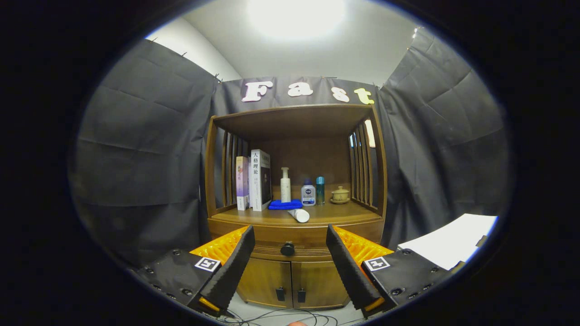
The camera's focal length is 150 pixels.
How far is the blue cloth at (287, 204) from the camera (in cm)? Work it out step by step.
Physical size ≈ 13.0 cm
Edges: (269, 205), (302, 204)
Apparent size = √((302 - 269)² + (205 - 204)²) = 33 px
Distance from the camera = focal length × physical size / apparent size = 150 × 13.0 / 33 = 59.1 cm
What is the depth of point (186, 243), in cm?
61.6
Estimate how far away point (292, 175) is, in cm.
75.0
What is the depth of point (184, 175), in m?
0.765
